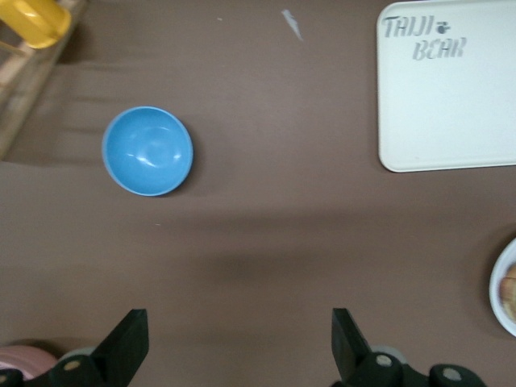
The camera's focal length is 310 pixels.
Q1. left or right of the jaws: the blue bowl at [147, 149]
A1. left

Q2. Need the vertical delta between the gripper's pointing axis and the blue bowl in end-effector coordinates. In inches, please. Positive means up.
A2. +4.3

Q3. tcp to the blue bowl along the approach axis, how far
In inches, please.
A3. 14.0

